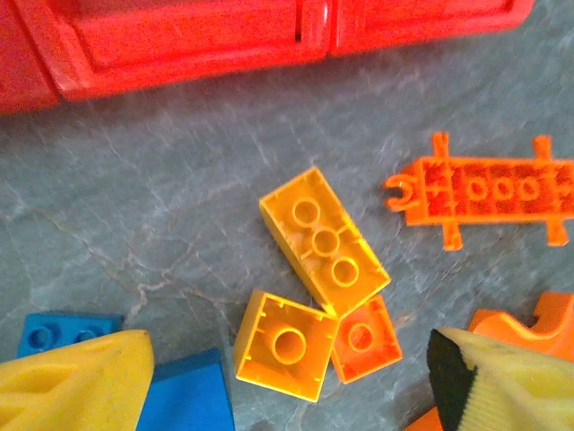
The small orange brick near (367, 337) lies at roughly 170 millimetres from the camera.
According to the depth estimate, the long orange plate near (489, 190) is 184 millimetres from the camera.
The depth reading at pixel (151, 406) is 127 millimetres.
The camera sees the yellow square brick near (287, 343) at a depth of 139 millimetres.
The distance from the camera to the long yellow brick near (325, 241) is 165 millimetres.
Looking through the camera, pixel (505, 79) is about 224 millimetres away.
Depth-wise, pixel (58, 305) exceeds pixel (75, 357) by 80 millimetres.
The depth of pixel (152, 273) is 165 millimetres.
